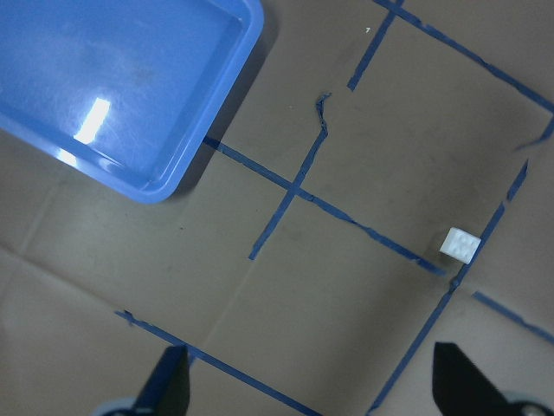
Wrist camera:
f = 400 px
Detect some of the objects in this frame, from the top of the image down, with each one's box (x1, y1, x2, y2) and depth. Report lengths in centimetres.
1. blue plastic tray: [0, 0, 263, 203], 47.0 cm
2. white cube: [440, 227, 481, 264], 48.3 cm

